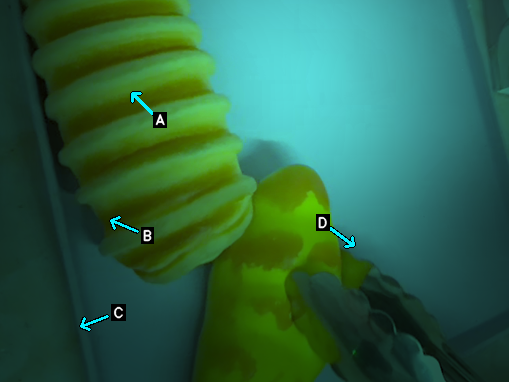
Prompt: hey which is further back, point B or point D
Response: point D

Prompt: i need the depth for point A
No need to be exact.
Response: around 9in

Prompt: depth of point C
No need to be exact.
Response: around 9in

